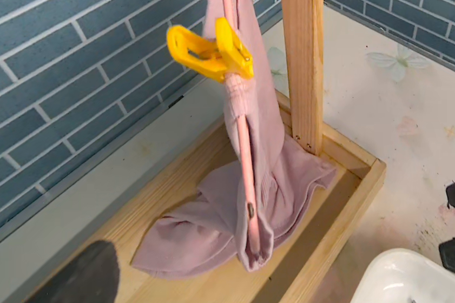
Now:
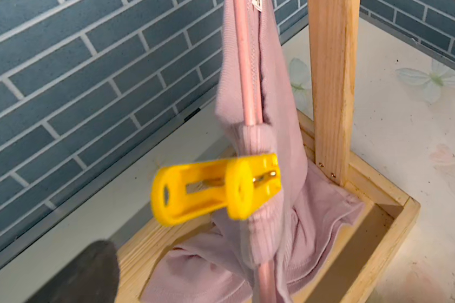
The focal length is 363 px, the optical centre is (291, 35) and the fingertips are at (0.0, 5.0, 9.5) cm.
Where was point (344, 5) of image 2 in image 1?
out of view
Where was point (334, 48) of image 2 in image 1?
[303, 18]
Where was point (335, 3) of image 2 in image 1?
out of view
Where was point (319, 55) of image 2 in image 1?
[291, 25]
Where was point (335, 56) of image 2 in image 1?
[304, 25]
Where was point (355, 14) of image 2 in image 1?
out of view
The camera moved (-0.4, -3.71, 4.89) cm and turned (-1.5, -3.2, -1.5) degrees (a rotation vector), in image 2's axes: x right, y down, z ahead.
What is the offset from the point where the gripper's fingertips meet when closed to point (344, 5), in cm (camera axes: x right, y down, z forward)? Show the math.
Same point in image 1: out of view, so can't triangulate
Depth by eye ≈ 28.3 cm
Right of the camera = (x − centre x) × depth / focal length = (344 − 291) × 28.3 / 363 = 4.1 cm
Down from the camera = (y − centre y) × depth / focal length = (5 − 35) × 28.3 / 363 = -2.3 cm
Offset = (right, down, depth) − fingertips = (4.1, -2.3, 28.3) − (0.0, 5.0, 9.5) = (4.1, -7.3, 18.8) cm
Would the fingertips close on that exact spot? no
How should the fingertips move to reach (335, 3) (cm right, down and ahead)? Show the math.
Same point in image 1: out of view, so can't triangulate
Depth by eye ≈ 28.9 cm
Right of the camera = (x − centre x) × depth / focal length = (335 − 291) × 28.9 / 363 = 3.5 cm
Down from the camera = (y − centre y) × depth / focal length = (3 − 35) × 28.9 / 363 = -2.5 cm
Offset = (right, down, depth) − fingertips = (3.5, -2.5, 28.9) − (0.0, 5.0, 9.5) = (3.5, -7.5, 19.4) cm
Would the fingertips close on that exact spot? no
